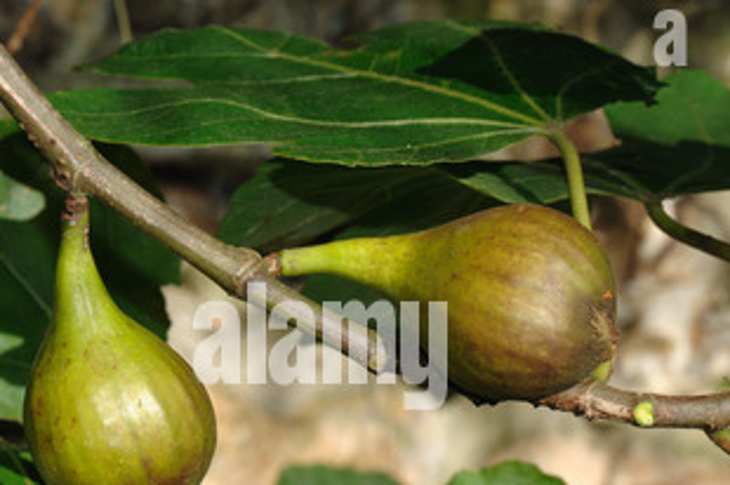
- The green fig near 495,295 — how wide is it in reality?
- About 3.8 cm.
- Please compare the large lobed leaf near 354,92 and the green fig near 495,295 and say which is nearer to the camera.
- The green fig.
